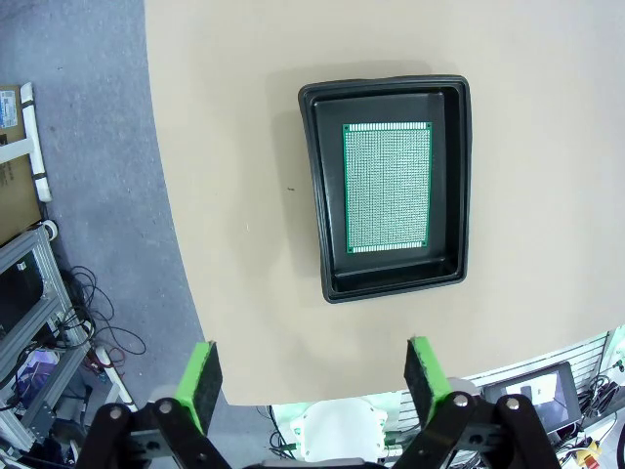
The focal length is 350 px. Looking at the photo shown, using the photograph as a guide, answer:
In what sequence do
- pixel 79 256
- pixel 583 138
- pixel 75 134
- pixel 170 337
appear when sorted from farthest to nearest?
pixel 170 337 → pixel 79 256 → pixel 75 134 → pixel 583 138

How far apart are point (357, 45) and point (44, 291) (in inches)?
57.97

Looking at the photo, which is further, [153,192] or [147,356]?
[147,356]

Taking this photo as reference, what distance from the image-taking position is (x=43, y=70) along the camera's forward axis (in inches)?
37.27

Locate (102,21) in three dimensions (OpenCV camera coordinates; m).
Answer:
(-0.739, -0.765, 0.903)

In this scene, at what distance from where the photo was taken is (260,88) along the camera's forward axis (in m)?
0.270

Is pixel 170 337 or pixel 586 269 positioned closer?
pixel 586 269

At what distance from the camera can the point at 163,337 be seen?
144.9 cm

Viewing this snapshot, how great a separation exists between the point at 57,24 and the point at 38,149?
19.37 inches

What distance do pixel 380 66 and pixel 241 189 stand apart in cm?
16.0

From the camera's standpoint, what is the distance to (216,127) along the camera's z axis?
11.04 inches

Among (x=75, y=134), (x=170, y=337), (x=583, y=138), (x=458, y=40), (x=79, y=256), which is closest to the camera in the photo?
(x=458, y=40)

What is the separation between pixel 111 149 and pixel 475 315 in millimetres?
1245

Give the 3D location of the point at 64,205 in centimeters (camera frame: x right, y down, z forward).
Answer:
(-100.2, -13.5, 117.4)

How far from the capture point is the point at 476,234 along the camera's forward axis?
13.18 inches

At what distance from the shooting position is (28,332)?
95.4cm

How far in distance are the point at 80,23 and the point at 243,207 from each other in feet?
4.015

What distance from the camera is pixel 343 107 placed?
10.94 inches

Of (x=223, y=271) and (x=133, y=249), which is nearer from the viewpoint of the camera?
(x=223, y=271)

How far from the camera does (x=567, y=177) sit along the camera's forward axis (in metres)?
0.314

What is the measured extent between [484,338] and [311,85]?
356 millimetres

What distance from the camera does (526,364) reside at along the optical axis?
2.028 ft

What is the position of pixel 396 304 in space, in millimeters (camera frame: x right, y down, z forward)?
(89, 69, 363)
